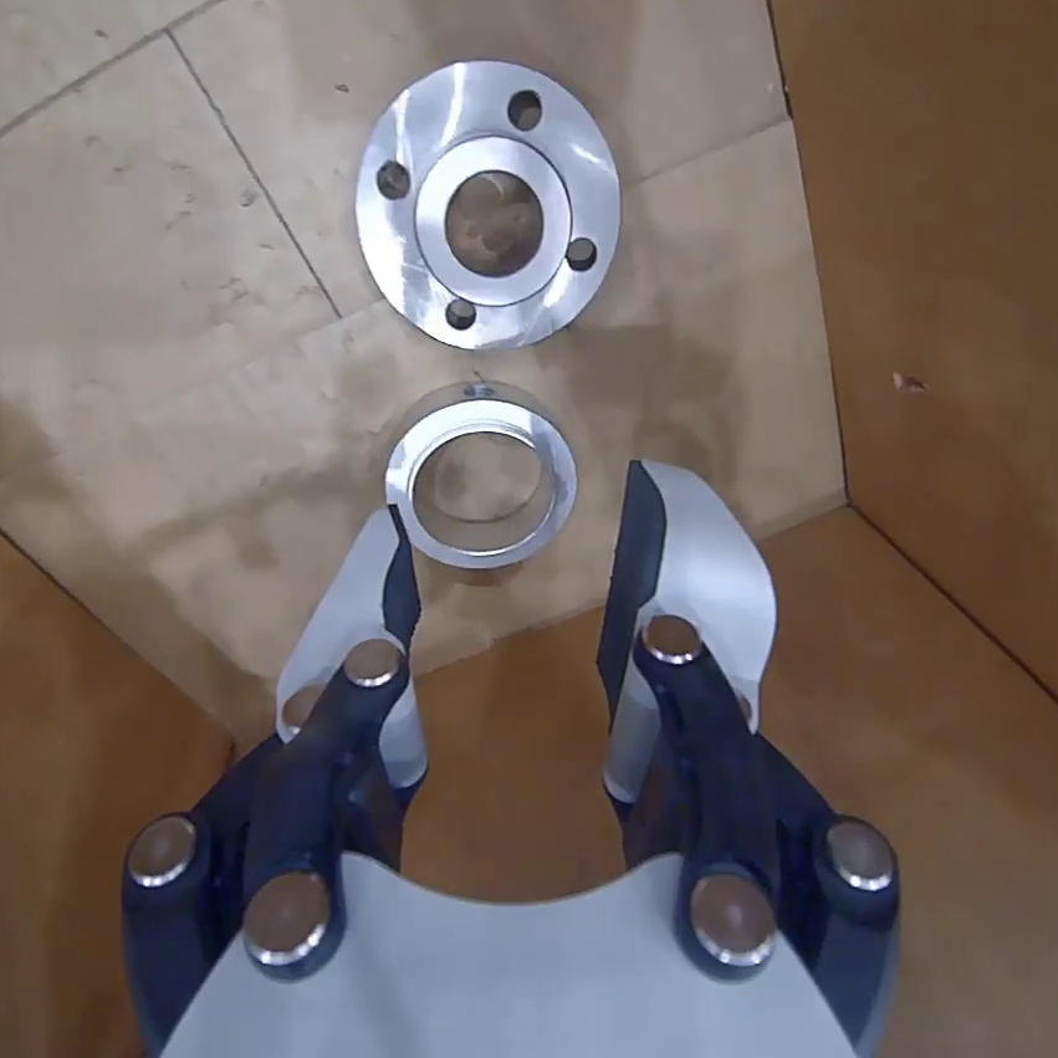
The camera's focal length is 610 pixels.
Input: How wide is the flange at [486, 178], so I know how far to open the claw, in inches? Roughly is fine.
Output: 2 in
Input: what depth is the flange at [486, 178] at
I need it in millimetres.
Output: 125 mm
